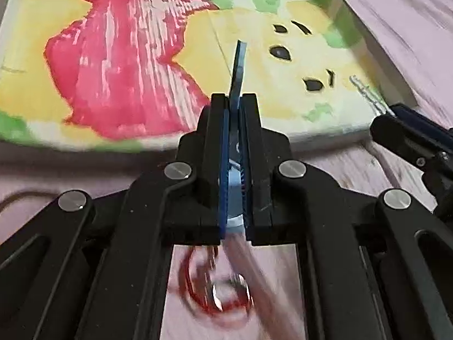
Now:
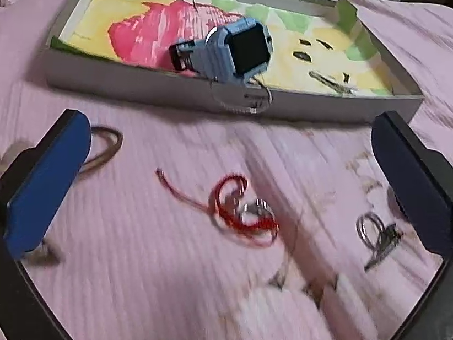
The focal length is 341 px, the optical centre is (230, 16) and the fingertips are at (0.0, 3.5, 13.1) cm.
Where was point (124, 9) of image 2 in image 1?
[62, 8]
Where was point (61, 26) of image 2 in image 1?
out of view
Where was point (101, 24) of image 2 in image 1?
[35, 41]
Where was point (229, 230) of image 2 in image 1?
[202, 314]
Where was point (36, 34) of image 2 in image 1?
out of view
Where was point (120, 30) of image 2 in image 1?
[60, 47]
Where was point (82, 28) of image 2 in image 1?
[12, 54]
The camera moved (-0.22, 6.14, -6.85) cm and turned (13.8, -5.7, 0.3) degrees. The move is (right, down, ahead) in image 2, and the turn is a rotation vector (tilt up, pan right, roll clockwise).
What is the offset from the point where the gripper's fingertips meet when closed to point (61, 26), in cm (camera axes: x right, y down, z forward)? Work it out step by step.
Same point in image 1: out of view, so can't triangulate
Depth by eye ≈ 26.1 cm
Right of the camera ≈ -14.2 cm
Down from the camera ≈ 0.8 cm
Offset = (right, down, depth) − fingertips = (-14.2, 0.8, 26.1) − (0.0, 3.5, 13.1) = (-14.2, -2.7, 13.0) cm
Would the fingertips close on that exact spot? no
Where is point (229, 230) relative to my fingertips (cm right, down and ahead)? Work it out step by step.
Same point in image 1: (202, 314)
Lens distortion: too large to triangulate
Depth by eye ≈ 15.2 cm
Right of the camera ≈ 0.0 cm
Down from the camera ≈ 11.1 cm
Offset = (right, down, depth) − fingertips = (0.0, 11.1, 15.2) − (0.0, 3.5, 13.1) = (0.0, 7.6, 2.1) cm
Would the fingertips close on that exact spot? no
